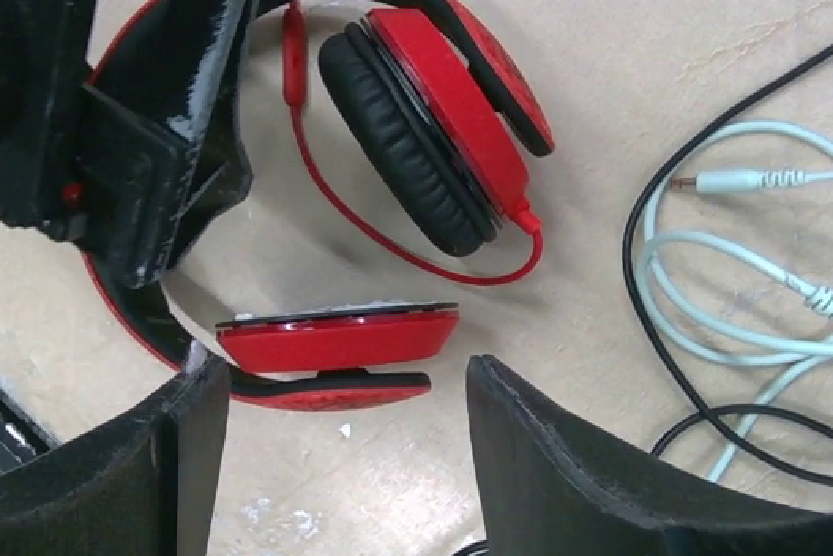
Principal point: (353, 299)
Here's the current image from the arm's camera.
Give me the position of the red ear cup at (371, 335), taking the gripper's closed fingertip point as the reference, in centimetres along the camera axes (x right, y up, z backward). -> 0.7, 0.4, -6.5
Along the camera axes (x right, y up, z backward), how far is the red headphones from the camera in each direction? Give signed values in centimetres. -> 2.1, 6.2, -21.2
